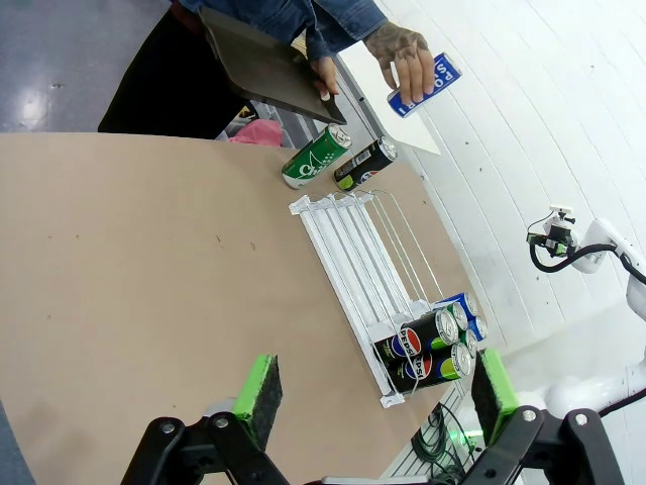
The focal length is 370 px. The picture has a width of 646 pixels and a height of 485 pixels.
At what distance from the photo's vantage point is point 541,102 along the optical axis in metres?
1.554

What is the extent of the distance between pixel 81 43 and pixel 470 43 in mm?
2157

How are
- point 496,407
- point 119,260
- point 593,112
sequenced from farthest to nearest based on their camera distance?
point 593,112, point 119,260, point 496,407

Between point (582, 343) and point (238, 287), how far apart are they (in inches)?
76.60

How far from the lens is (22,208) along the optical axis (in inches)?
11.45

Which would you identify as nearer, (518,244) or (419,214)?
(419,214)

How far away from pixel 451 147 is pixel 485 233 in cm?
51.7

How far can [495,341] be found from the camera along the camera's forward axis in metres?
1.929

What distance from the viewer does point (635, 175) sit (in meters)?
1.300

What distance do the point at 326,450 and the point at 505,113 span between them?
1.858m

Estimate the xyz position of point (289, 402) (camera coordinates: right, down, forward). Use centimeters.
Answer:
(-4.3, 20.1, 44.3)

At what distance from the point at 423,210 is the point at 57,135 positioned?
94.8 centimetres

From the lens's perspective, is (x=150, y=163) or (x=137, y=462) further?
(x=150, y=163)

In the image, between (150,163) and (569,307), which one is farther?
(569,307)

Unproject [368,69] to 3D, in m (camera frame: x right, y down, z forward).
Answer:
(0.198, -0.755, 1.427)

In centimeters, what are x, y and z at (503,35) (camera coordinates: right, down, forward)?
(98.5, -114.9, 159.2)

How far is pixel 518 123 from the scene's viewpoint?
5.441ft

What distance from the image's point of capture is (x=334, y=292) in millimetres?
603

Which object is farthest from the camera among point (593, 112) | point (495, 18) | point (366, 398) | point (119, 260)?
point (495, 18)

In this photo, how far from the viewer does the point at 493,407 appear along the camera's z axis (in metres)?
0.101

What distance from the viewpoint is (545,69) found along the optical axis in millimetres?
1497

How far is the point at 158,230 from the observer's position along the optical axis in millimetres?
413

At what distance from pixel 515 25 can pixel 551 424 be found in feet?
7.065
